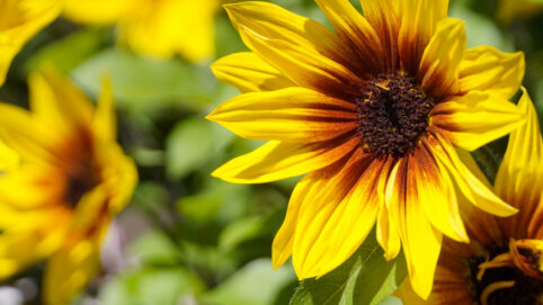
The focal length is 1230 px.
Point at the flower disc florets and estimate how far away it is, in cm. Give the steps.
Location: (392, 115)
Edge pixels: (381, 155), (403, 72)
Apparent size = √((403 − 381)² + (155 − 72)²) = 86 px
True size ≈ 2.4 cm
Depth = focal length × true size ÷ apparent size = 1230 × 2.4 ÷ 86 = 34.3 cm
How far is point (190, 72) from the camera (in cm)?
50.8
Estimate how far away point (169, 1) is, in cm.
50.4
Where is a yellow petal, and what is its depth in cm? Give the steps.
Location: (286, 115)
Edge pixels: (208, 115), (355, 117)
Apparent size = √((355 − 208)² + (117 − 115)²) = 147 px
True size ≈ 4.0 cm
Depth = focal length × true size ÷ apparent size = 1230 × 4.0 ÷ 147 = 33.5 cm
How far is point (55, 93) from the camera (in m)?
0.462
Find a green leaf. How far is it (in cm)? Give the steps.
Location: (149, 81)
Edge pixels: (74, 70), (217, 91)
Apparent size = √((217 − 74)² + (91 − 70)²) = 145 px
True size ≈ 5.9 cm
Depth = focal length × true size ÷ apparent size = 1230 × 5.9 ÷ 145 = 50.0 cm
